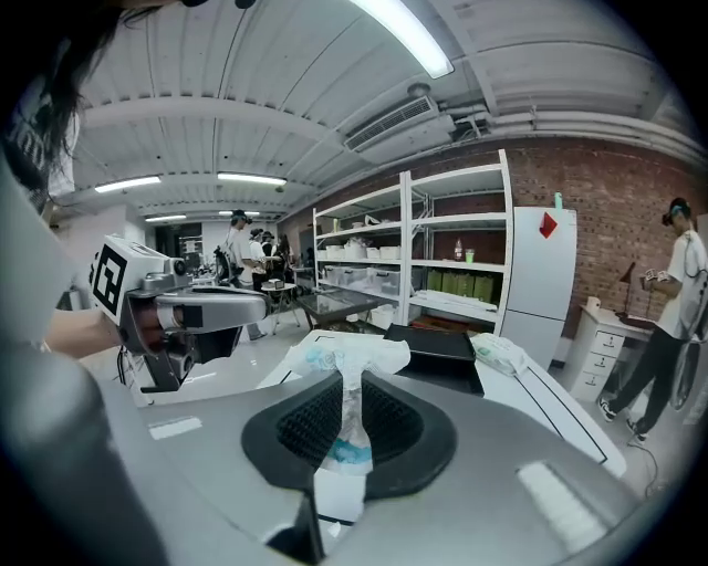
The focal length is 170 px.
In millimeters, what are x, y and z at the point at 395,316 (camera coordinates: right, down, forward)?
(548, 397, 2104)

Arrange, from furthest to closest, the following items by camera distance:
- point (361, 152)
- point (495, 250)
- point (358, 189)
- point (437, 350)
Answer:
point (358, 189)
point (361, 152)
point (495, 250)
point (437, 350)

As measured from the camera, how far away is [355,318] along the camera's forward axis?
7.594 ft

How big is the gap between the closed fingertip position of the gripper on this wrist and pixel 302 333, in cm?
243.9

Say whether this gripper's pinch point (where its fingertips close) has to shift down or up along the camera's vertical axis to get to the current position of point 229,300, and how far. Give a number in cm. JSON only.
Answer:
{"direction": "up", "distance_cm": 4.0}

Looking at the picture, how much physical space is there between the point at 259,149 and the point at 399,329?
11.078 ft

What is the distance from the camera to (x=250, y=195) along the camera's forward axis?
3.93 meters

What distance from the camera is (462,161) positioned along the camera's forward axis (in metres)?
1.65

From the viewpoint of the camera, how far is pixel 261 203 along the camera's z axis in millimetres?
4725

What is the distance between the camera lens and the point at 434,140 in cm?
164.8

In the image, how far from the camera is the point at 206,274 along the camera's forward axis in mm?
2962

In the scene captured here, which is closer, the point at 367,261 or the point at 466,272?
the point at 466,272

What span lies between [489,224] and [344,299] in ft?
5.64

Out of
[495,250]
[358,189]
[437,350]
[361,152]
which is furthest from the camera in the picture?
[358,189]

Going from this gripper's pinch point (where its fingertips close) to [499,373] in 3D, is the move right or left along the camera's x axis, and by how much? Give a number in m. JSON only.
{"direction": "right", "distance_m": 0.437}

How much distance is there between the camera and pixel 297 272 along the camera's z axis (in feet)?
15.20

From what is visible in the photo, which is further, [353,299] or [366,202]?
[366,202]

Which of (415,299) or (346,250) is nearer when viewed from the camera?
(415,299)

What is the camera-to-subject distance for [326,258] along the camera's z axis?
3.08 m

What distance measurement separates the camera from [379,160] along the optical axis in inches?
90.61

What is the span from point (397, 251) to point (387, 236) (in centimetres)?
86.8

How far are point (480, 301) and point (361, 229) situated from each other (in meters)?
1.74

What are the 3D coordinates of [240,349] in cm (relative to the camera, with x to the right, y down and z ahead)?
(-141.4, 80.3, 179.6)

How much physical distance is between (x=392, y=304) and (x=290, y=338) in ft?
4.96

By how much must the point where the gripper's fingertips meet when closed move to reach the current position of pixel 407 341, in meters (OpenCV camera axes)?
(0.164, 0.106, 0.349)

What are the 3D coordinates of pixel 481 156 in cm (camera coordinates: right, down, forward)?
(160.1, -161.7, 145.4)

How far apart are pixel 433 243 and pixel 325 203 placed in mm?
2991
